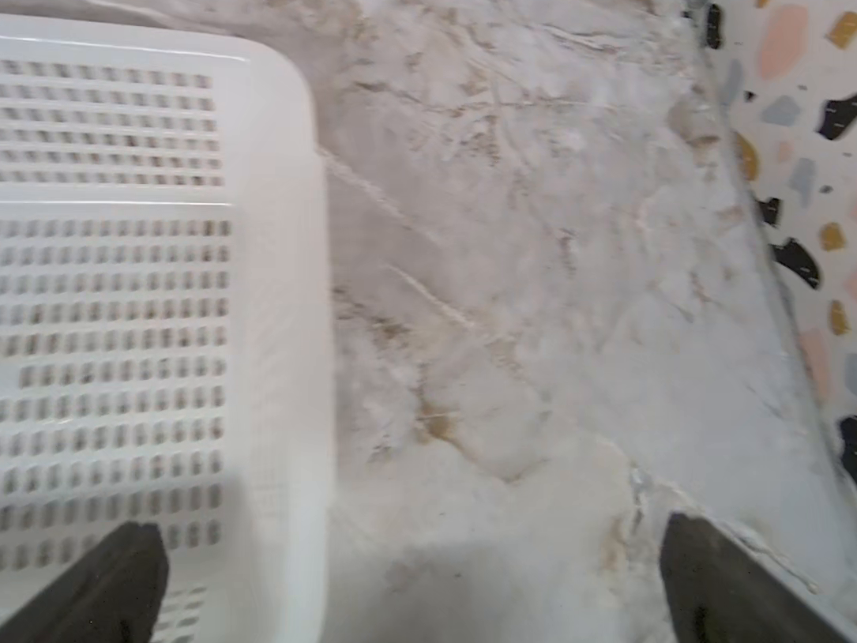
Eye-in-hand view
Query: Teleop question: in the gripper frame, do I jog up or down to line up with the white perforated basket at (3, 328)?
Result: Down
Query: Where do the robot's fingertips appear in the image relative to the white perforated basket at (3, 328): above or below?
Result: Below
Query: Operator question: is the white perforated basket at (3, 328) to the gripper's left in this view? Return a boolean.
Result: True
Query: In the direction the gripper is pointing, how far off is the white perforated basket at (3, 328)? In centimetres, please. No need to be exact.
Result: Approximately 17 centimetres
